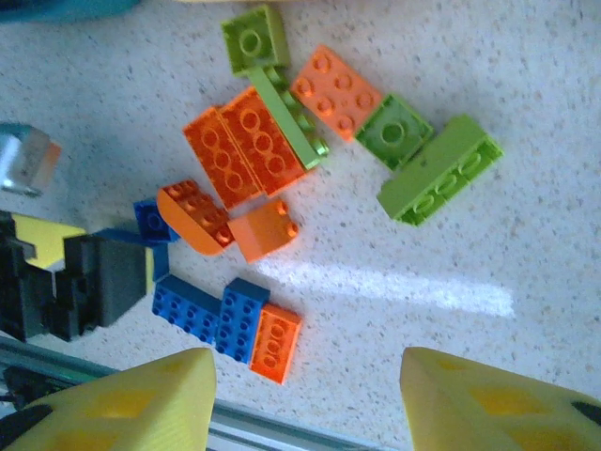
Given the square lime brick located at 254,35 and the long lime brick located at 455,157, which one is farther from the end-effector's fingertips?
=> square lime brick
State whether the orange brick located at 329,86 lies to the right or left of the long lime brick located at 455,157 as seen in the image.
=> left
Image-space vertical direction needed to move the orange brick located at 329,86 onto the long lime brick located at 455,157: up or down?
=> down
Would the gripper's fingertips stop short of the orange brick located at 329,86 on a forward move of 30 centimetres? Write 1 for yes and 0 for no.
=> 0
